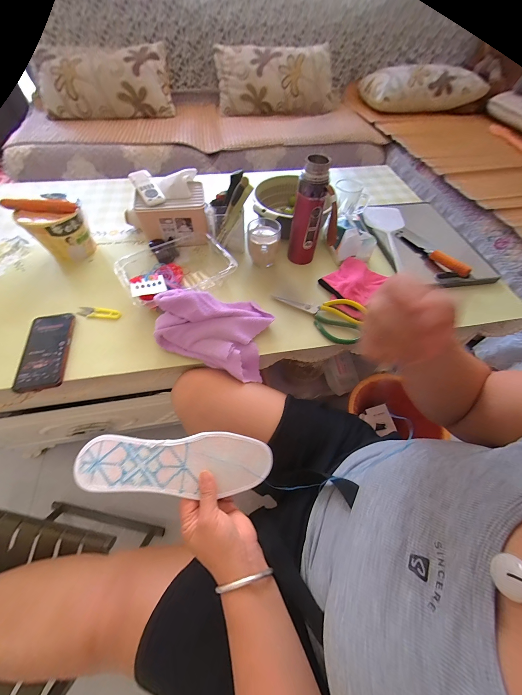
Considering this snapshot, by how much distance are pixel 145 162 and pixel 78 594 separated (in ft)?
4.73

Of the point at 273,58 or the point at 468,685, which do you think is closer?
the point at 468,685

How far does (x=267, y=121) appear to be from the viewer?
132.3cm

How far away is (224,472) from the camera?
340mm

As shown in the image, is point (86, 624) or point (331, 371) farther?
point (331, 371)

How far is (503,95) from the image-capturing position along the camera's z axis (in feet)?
5.08

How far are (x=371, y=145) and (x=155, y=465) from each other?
5.530 feet

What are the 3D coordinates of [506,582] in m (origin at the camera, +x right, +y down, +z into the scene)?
(0.163, 0.156, 0.162)

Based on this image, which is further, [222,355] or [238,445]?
[222,355]

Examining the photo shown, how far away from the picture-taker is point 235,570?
0.27 meters

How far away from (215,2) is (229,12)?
0.12 metres

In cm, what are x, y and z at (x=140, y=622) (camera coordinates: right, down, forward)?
(-17.7, 40.5, 36.0)

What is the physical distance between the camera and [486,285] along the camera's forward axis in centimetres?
59.4

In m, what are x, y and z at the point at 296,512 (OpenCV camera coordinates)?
(0.054, 0.254, 0.376)

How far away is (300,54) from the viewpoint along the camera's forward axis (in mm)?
1310

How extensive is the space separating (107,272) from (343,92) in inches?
78.37

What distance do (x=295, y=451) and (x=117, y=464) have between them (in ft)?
0.85

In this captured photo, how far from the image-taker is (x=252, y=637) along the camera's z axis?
0.812ft

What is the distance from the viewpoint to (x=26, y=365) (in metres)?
0.44

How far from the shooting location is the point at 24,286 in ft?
1.87

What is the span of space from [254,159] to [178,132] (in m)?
0.41

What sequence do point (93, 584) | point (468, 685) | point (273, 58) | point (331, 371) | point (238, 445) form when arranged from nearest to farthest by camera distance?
point (468, 685)
point (238, 445)
point (93, 584)
point (331, 371)
point (273, 58)

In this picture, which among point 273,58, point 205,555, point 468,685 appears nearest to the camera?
point 468,685
